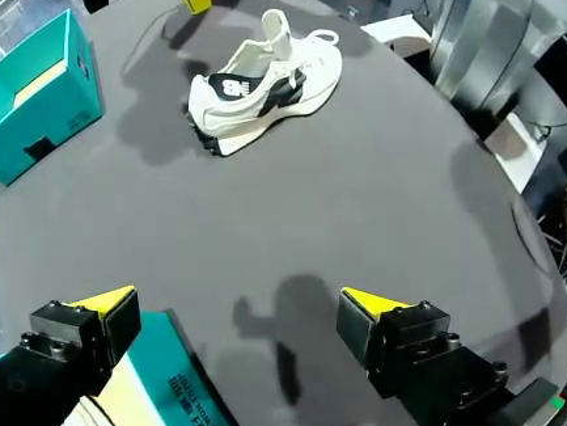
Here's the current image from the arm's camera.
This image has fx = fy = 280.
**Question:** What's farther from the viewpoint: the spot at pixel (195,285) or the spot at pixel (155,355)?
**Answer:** the spot at pixel (195,285)

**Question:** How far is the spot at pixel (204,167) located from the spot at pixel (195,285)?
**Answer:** 176 mm

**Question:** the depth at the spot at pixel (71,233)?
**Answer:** 358 mm

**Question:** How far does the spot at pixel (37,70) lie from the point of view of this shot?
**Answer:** 471 mm

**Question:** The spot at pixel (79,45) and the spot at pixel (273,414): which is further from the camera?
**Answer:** the spot at pixel (79,45)

